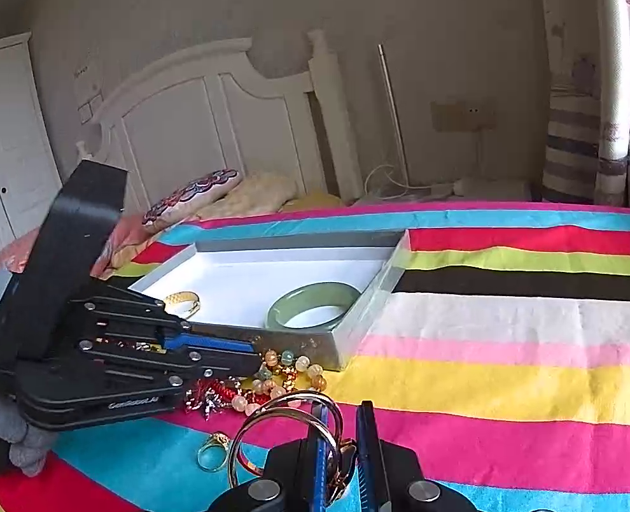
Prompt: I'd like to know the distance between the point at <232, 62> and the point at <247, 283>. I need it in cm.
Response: 115.5 cm

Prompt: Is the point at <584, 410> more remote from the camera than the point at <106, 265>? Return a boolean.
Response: false

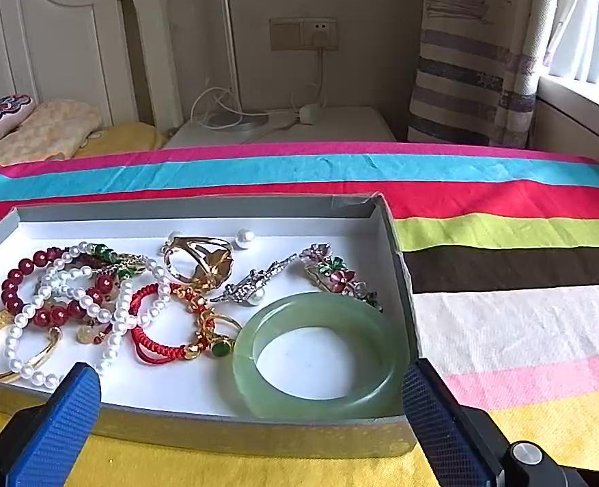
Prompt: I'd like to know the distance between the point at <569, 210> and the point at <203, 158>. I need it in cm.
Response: 36.5 cm

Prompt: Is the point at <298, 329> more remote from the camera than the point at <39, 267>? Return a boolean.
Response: false

